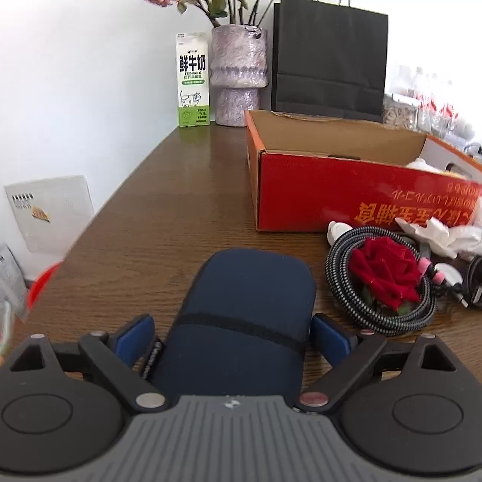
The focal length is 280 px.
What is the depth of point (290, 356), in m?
0.12
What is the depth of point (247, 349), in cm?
11.7
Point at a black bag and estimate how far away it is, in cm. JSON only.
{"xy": [329, 60], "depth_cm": 47.9}
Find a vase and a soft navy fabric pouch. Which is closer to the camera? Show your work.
Vase: at (237, 75), depth ~ 50.6 cm
Soft navy fabric pouch: at (247, 310), depth ~ 13.3 cm
Compare the depths: 13.3 < 50.6
Closer to the camera: soft navy fabric pouch
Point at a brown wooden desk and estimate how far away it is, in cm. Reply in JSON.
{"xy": [168, 224], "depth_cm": 25.3}
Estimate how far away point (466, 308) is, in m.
0.16
